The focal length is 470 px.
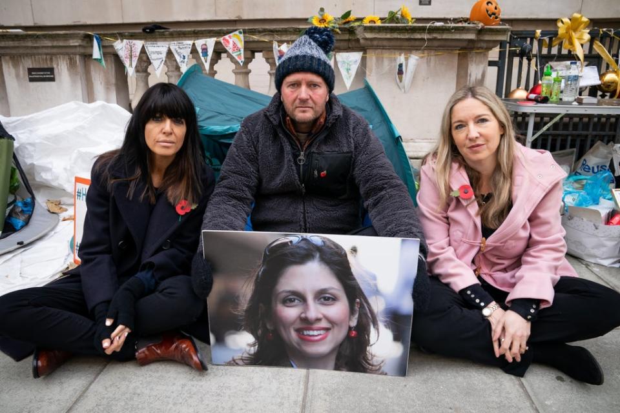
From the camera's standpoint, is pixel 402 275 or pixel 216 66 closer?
pixel 402 275

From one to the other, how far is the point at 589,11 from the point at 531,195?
7617 mm

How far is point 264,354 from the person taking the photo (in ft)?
6.50

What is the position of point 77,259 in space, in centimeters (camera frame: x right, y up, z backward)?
(-136, -31, -275)

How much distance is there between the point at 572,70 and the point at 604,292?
242 cm

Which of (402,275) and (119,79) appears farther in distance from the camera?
(119,79)

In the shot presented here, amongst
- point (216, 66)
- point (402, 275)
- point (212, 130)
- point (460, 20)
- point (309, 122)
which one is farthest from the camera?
point (216, 66)

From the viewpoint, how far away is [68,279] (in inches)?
85.9

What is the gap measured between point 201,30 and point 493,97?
3.06m

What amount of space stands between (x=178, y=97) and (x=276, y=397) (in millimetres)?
1392

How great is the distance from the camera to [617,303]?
6.24ft

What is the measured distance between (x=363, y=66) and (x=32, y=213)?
3000mm

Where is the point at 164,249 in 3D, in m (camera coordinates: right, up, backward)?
(-0.68, -0.20, -2.18)

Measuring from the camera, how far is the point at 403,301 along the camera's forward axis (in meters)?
1.89

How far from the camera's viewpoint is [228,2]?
8156 millimetres

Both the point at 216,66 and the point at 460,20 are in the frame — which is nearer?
the point at 460,20

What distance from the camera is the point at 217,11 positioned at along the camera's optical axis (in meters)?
8.21

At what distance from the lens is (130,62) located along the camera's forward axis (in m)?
4.37

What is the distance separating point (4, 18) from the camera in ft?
28.4

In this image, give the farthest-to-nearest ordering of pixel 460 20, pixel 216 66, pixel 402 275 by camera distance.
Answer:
pixel 216 66 → pixel 460 20 → pixel 402 275

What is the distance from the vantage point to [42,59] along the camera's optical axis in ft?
14.8

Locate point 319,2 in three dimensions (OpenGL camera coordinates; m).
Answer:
(0.16, 3.53, -8.09)

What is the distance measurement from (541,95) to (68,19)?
27.0 feet
